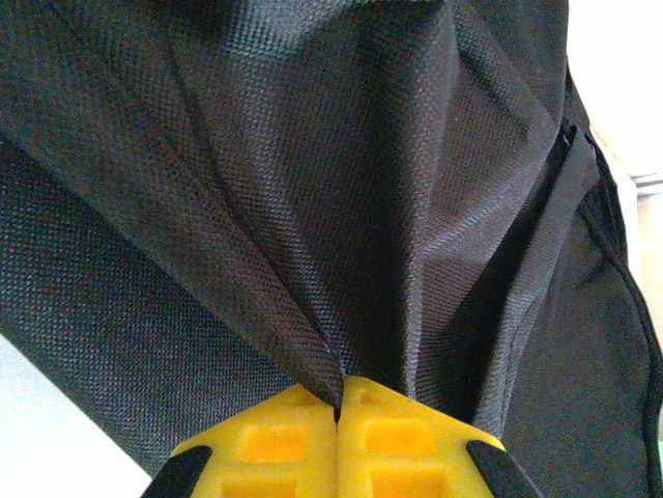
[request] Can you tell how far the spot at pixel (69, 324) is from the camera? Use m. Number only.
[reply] 0.088
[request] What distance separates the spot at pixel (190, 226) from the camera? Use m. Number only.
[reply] 0.081
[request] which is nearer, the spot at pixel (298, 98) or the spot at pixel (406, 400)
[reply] spot at pixel (406, 400)
